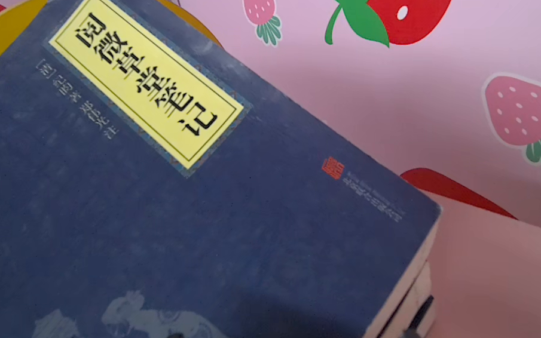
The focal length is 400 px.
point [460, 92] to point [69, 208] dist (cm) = 36.8
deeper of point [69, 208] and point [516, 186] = point [516, 186]
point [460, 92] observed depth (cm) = 39.0
